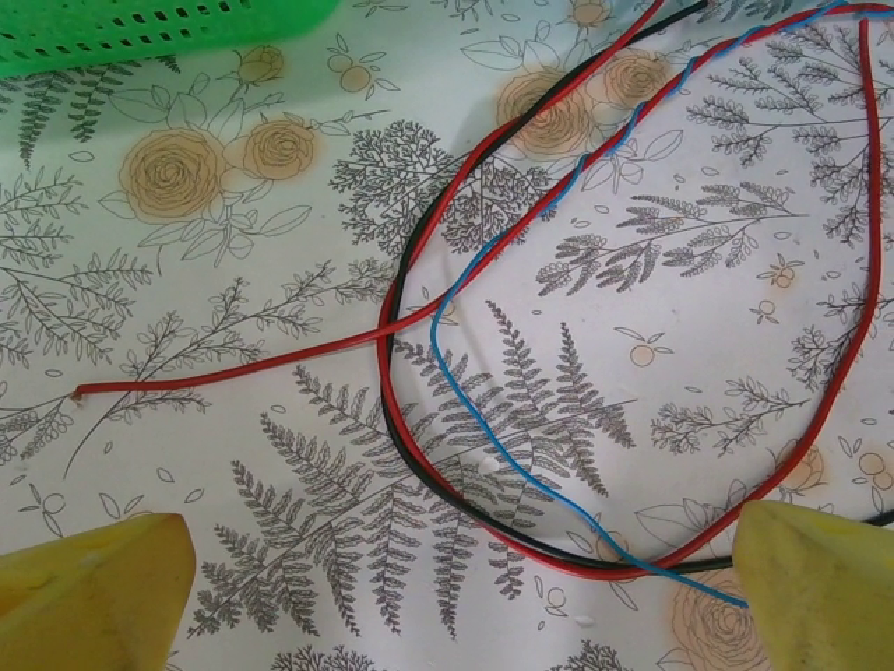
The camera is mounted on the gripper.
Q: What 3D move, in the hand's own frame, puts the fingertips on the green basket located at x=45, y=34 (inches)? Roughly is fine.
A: The TCP reaches the green basket located at x=45, y=34 after a tool-frame translation of 6 inches left, 3 inches up and 6 inches forward.
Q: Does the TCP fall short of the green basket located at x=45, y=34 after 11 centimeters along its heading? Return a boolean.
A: True
